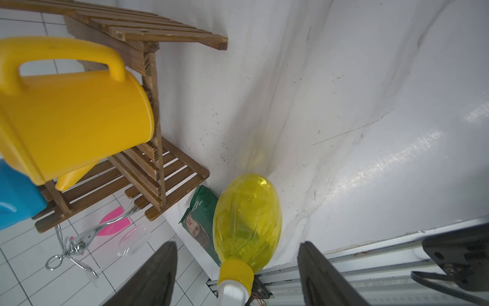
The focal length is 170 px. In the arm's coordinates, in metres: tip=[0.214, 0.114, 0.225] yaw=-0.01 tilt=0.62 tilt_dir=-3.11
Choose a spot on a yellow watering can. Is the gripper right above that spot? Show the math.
Yellow watering can: at (73, 118)
Going straight down, the gripper lands at: (324, 131)
Gap right in the image: about -0.177 m
Gap up in the image: about 0.041 m
Image right, in the arm's axes = (cos(yaw), sin(yaw)) = (cos(-0.01), sin(-0.01)) = (1.000, -0.010)
Image up, in the arm's axes = (-sin(yaw), cos(yaw)) = (0.010, 1.000)
Move = gap right * image right + gap up * image up = -0.177 * (1.000, -0.010) + 0.041 * (0.010, 1.000) = (-0.177, 0.043) m
Goal = tip + move = (0.214, 0.114) + (-0.177, 0.043) = (0.037, 0.157) m
Length of the move = sqrt((-0.177)^2 + 0.043^2) = 0.182 m
Lined up (within 0.02 m)? 0.182 >= 0.02, so no
